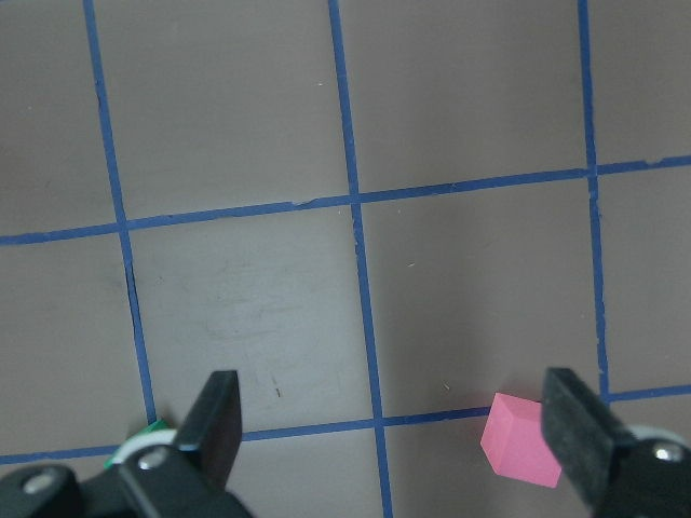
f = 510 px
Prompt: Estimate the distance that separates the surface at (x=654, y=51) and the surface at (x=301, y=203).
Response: 376 mm

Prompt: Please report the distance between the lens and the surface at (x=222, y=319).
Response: 522 mm

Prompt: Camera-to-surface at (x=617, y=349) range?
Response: 523 mm

